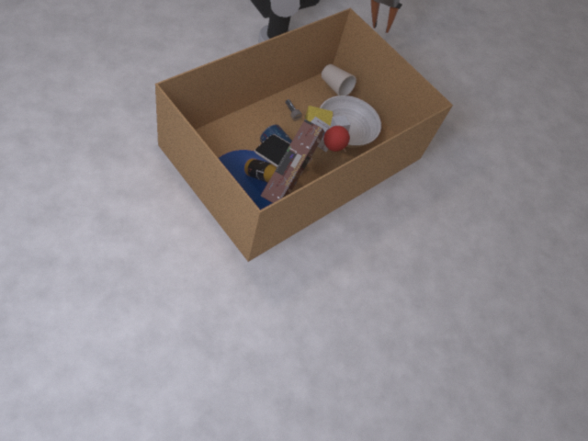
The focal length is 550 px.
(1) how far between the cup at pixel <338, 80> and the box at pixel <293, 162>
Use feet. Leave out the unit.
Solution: 1.4
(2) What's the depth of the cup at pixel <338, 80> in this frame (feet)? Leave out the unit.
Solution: 5.0
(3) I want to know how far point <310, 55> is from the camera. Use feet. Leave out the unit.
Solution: 5.1
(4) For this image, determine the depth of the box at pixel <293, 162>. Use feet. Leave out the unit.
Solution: 4.0
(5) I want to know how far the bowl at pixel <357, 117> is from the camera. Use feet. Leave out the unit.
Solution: 5.2
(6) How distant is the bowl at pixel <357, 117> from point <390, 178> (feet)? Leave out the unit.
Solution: 0.7
